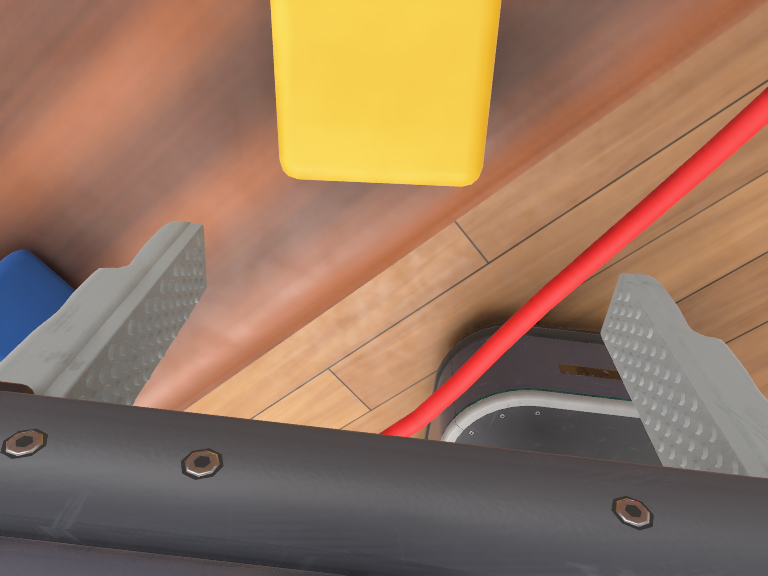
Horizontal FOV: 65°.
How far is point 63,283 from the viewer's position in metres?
0.217

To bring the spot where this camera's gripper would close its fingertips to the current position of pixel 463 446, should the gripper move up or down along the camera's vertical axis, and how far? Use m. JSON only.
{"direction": "down", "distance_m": 0.022}

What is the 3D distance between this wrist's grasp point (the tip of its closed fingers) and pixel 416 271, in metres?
0.880

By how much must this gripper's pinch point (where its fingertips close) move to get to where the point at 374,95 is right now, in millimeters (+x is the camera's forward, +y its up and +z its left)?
(-29, 41, 9)

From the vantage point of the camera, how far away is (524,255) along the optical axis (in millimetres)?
1016

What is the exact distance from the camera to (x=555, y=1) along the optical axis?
16.8cm

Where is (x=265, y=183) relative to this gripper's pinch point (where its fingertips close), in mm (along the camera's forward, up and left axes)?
(35, 32, 46)

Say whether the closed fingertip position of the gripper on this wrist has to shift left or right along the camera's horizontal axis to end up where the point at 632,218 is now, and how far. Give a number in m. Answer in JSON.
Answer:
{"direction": "right", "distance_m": 0.075}

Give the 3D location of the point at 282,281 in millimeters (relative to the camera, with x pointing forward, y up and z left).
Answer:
(216, 2, 37)

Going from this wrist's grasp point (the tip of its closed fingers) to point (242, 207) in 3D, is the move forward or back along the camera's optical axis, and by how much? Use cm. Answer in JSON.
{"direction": "forward", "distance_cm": 4.0}

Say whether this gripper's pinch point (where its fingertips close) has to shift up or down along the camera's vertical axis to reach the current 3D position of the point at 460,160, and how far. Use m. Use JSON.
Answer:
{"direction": "up", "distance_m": 0.028}

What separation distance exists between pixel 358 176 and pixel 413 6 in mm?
39

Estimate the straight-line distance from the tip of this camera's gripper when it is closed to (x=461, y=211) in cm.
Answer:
5.7

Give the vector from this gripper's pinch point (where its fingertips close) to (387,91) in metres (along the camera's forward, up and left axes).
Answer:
(-0.030, 0.042, 0.006)

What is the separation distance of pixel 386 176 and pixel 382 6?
0.037 meters

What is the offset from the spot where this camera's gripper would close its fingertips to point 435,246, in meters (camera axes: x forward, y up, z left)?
(0.853, 0.068, -0.081)

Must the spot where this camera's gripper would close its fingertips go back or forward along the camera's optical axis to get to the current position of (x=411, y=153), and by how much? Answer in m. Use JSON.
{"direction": "back", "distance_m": 0.023}

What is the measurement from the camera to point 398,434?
0.816ft

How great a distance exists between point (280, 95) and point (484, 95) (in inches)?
1.82

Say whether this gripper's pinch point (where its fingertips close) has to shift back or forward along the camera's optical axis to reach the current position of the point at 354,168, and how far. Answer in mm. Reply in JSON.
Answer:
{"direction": "back", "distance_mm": 21}
